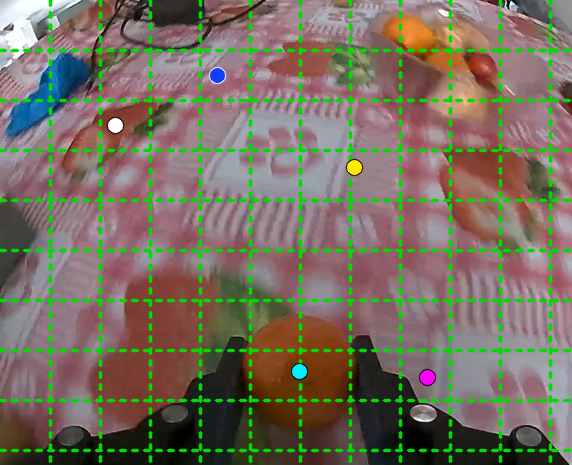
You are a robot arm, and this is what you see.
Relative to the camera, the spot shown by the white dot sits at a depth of 0.23 m.
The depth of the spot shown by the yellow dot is 0.18 m.
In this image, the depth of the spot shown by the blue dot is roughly 0.26 m.
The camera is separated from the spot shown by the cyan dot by 0.09 m.
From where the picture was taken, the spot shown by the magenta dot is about 0.12 m away.
